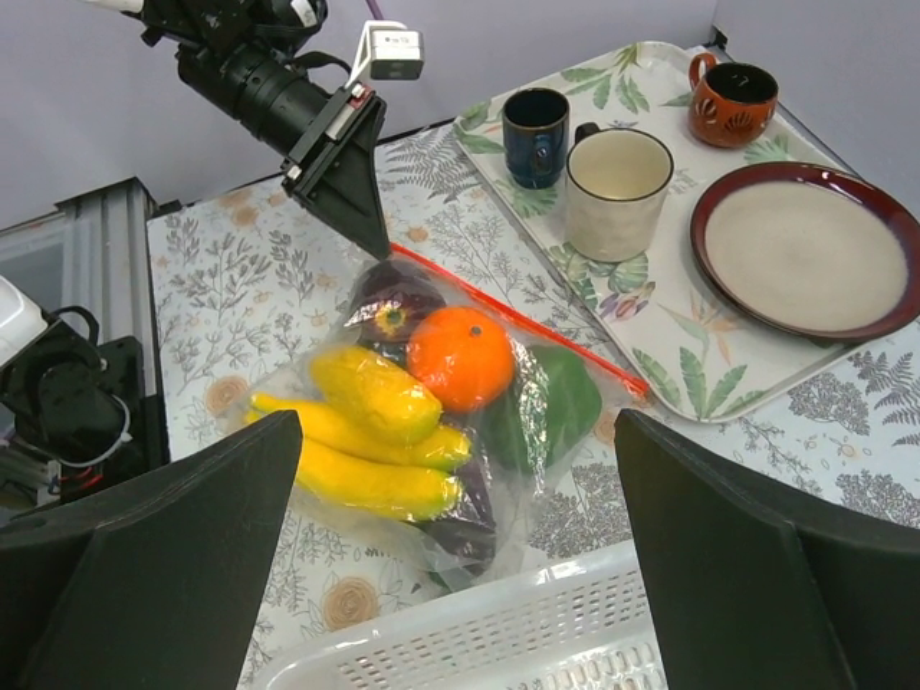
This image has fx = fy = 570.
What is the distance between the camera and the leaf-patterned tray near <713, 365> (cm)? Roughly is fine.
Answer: Approx. 47 centimeters
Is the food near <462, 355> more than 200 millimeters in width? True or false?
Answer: False
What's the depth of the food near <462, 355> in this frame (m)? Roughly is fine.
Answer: Approx. 0.38 meters
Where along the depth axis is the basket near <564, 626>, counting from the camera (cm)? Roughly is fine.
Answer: Approx. 35 centimeters
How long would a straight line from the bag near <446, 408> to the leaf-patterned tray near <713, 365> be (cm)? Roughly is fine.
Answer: Approx. 24 centimeters
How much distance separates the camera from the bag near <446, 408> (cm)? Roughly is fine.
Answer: Approx. 38 centimeters
